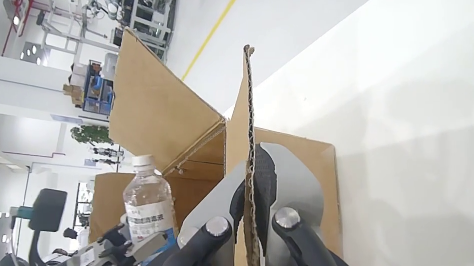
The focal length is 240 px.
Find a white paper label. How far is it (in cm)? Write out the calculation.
Location: (149, 219)
Endpoints: (128, 223), (172, 216)
Apparent size = √((172 − 128)² + (223 − 216)²) = 45 px
Real size ≈ 6.0 cm
Distance from the camera = focal length × real size ÷ apparent size = 240 × 6.0 ÷ 45 = 32.0 cm
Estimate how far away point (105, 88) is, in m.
5.569
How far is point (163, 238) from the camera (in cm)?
33.7
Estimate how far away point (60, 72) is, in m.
5.523
